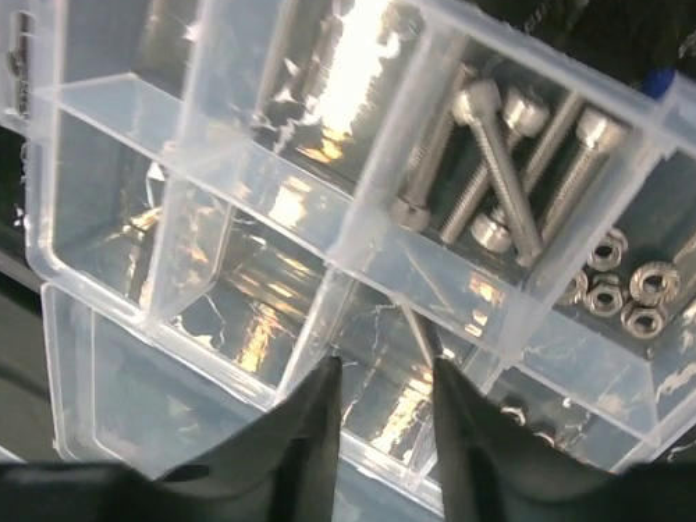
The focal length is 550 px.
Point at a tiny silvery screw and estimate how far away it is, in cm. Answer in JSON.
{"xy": [478, 100], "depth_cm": 13.5}
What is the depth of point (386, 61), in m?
0.155
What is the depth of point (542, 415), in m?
0.196
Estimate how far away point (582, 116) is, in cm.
13.8
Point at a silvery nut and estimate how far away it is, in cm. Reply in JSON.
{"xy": [654, 286], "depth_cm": 15.8}
